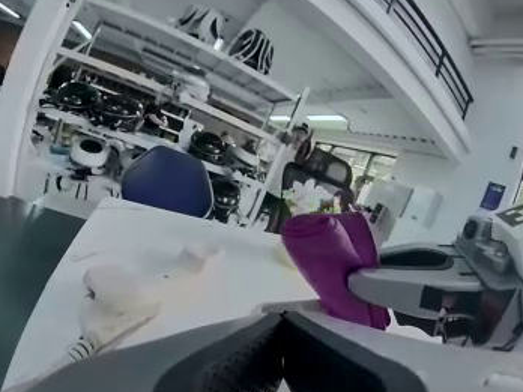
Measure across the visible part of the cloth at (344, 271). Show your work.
True size ≈ 6.3 cm
Edge pixels: (305, 278), (378, 265)
Size in the image = √((378 − 305)² + (278 − 265)²) = 74 px
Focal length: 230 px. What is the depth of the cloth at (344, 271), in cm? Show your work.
Depth = focal length × true size ÷ size in the image = 230 × 6.3 ÷ 74 = 19.6 cm
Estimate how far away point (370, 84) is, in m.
2.919
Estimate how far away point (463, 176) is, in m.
3.230
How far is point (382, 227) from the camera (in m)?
3.889
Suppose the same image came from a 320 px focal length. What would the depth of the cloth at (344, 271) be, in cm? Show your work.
Depth = focal length × true size ÷ size in the image = 320 × 6.3 ÷ 74 = 27.2 cm
